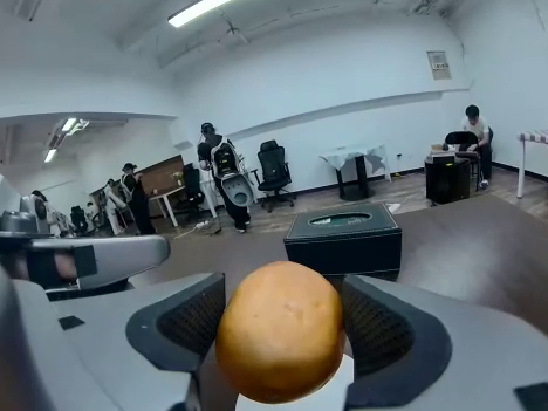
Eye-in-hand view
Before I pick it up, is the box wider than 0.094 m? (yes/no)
yes
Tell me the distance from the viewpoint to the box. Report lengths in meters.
0.295
